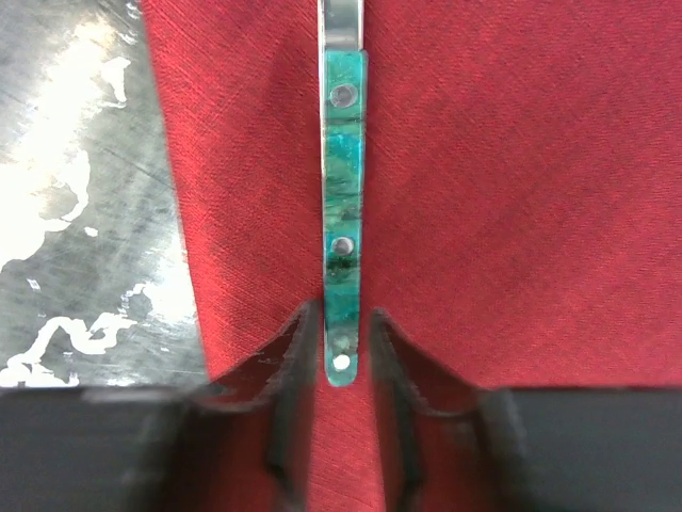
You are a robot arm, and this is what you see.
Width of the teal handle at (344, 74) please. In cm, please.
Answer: 1.2 centimeters
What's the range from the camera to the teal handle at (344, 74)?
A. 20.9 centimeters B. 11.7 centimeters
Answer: B
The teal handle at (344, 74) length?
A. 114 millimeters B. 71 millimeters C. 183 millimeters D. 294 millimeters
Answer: A
